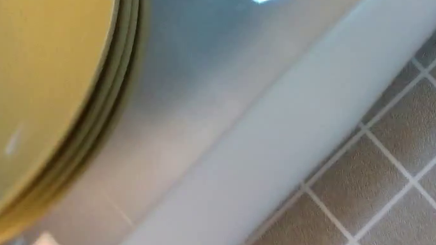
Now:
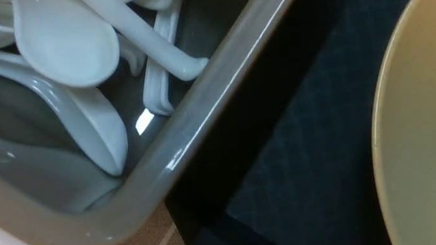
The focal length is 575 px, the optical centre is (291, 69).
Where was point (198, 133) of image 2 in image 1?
out of view
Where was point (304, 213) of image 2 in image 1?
out of view
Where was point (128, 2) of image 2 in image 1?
out of view
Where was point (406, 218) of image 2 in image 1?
out of view
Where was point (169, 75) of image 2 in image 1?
out of view
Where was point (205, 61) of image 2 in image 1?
out of view
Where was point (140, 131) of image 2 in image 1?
out of view
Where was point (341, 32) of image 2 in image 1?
out of view
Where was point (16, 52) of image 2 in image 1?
out of view
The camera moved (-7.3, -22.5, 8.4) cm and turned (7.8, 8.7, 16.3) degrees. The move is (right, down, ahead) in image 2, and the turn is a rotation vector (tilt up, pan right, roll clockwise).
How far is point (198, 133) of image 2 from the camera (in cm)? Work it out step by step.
In image 1: out of view, so can't triangulate
Estimated depth ≈ 20.7 cm
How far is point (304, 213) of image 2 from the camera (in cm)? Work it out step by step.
In image 1: out of view, so can't triangulate
Estimated depth ≈ 29.3 cm
